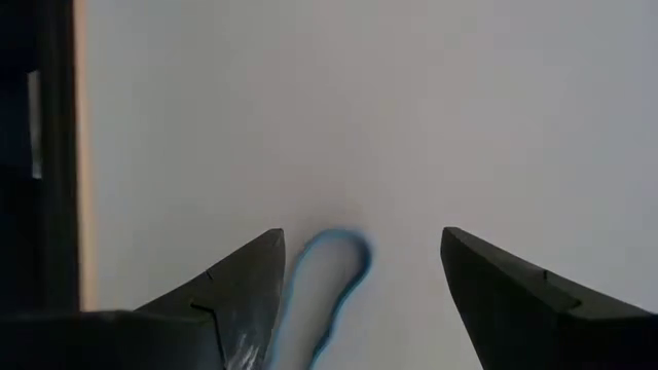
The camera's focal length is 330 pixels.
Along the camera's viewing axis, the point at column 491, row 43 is 0.203 m out.
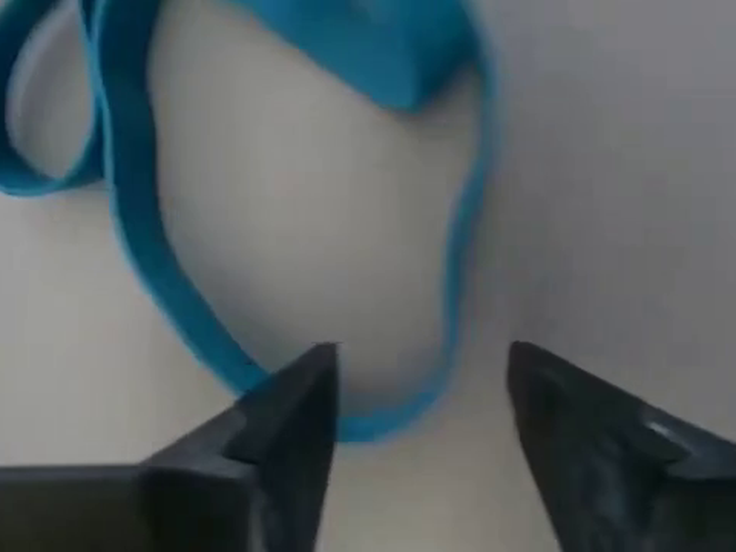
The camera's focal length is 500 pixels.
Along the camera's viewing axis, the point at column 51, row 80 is 0.126 m out.
